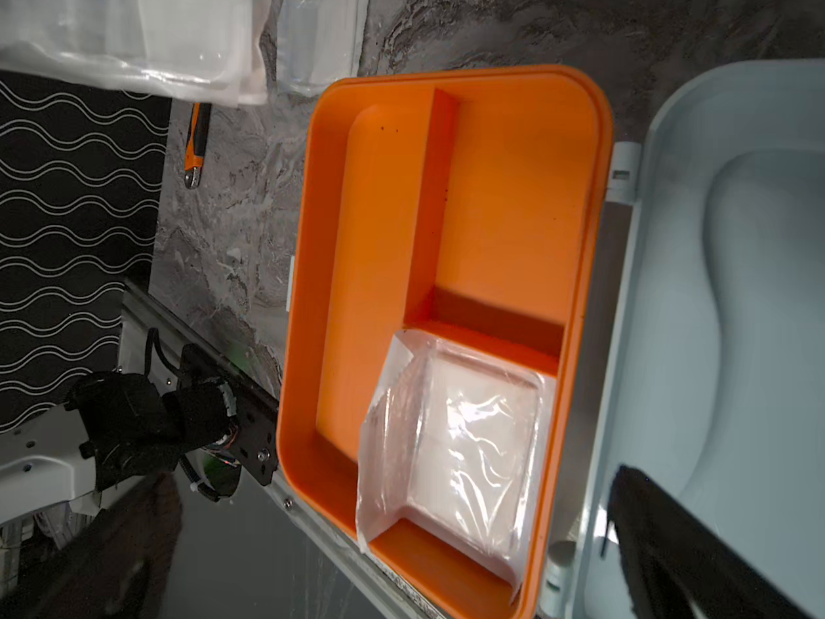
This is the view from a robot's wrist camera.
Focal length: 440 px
**How far apart sideways are the gripper tips and the kit, and in what direction? Measure in meters.**
0.033 metres right

**What forward distance along the tool axis separates the fingertips from the kit? Measure in meters.**
0.087 metres

